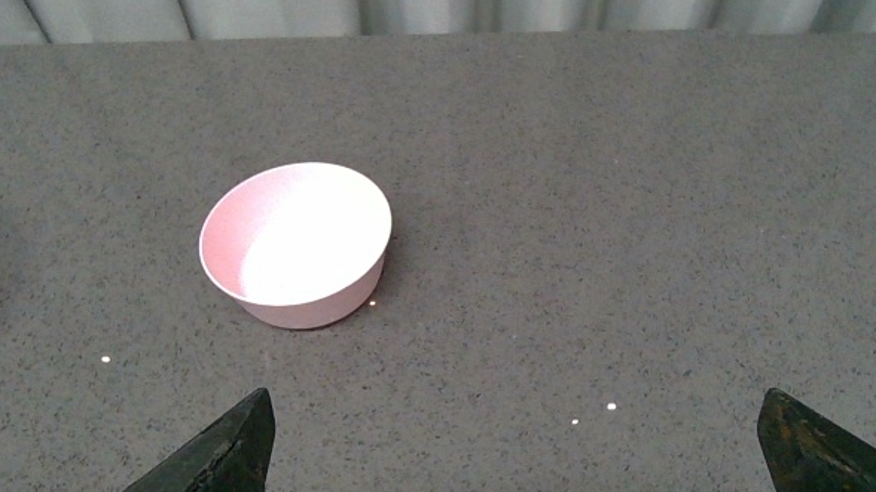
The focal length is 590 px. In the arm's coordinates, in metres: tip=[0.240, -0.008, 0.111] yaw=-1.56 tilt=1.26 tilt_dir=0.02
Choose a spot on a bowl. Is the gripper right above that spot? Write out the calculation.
Bowl: pixel (295, 241)
Where the gripper would land: below the image
Error right in the image ≈ -0.129 m
Error up in the image ≈ 0.249 m
Image right, in the arm's axes = (cos(yaw), sin(yaw)) = (cos(-1.56), sin(-1.56)) = (0.011, -1.000)
Image up, in the arm's axes = (-sin(yaw), cos(yaw)) = (1.000, 0.011)
Move = error right * image right + error up * image up = -0.129 * (0.011, -1.000) + 0.249 * (1.000, 0.011) = (0.248, 0.132) m
Target = tip + move = (0.240, -0.008) + (0.248, 0.132) = (0.488, 0.124) m
Distance to move = sqrt(0.248^2 + 0.132^2) = 0.281 m
Lined up (within 0.02 m)? 0.281 >= 0.02, so no
